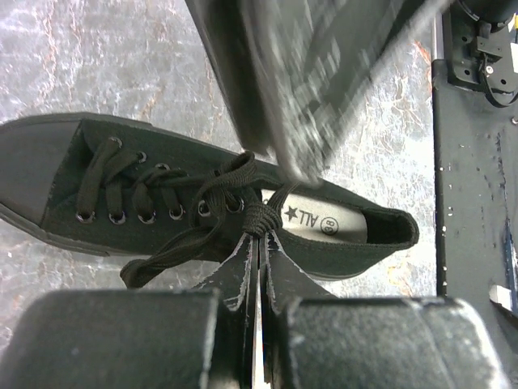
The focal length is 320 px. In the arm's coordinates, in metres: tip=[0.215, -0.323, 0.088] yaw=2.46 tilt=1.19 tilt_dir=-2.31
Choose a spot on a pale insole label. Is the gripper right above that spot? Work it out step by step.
Pale insole label: pixel (312, 221)
Spot straight below the gripper: (259, 235)
Gap right in the picture ≈ 0.044 m
Gap up in the picture ≈ 0.022 m
Picture right, in the arm's axes = (cos(yaw), sin(yaw)) = (cos(2.46), sin(2.46)) = (-0.777, 0.630)
Picture up, in the arm's axes = (-sin(yaw), cos(yaw)) = (-0.630, -0.777)
Move = gap right × picture right + gap up × picture up = 0.044 × (-0.777, 0.630) + 0.022 × (-0.630, -0.777) = (-0.048, 0.011) m
Goal = tip + move = (0.215, -0.323) + (-0.048, 0.011) = (0.167, -0.312) m
Length of the move = √((-0.048)² + 0.011²) = 0.049 m
Lined up (within 0.02 m)? 0.049 ≥ 0.02, so no
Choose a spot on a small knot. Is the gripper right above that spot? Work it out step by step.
Small knot: pixel (259, 217)
Spot straight below the gripper: (259, 235)
Gap right in the picture ≈ -0.001 m
Gap up in the picture ≈ 0.009 m
Picture right, in the arm's axes = (cos(yaw), sin(yaw)) = (cos(2.46), sin(2.46)) = (-0.777, 0.630)
Picture up, in the arm's axes = (-sin(yaw), cos(yaw)) = (-0.630, -0.777)
Move = gap right × picture right + gap up × picture up = -0.001 × (-0.777, 0.630) + 0.009 × (-0.630, -0.777) = (-0.005, -0.008) m
Goal = tip + move = (0.215, -0.323) + (-0.005, -0.008) = (0.210, -0.331) m
Length of the move = √((-0.005)² + (-0.008)²) = 0.009 m
Lined up (within 0.02 m)? 0.009 < 0.02, so yes
